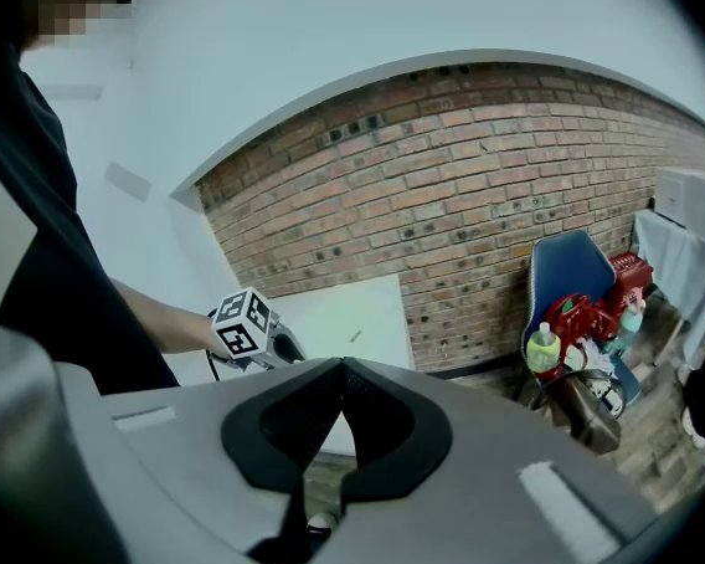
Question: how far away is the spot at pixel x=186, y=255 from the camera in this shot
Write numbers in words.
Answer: sixty-seven centimetres

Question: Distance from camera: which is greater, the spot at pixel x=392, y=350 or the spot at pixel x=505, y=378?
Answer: the spot at pixel x=505, y=378

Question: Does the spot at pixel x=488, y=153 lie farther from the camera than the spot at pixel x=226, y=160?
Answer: no

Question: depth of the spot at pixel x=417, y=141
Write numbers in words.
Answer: fifty-one centimetres

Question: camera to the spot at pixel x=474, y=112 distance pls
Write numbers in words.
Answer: forty-two centimetres

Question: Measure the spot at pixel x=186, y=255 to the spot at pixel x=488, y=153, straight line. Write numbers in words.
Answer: one hundred twenty-eight centimetres

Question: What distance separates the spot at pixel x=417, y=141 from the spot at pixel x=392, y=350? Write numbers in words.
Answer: sixty-four centimetres

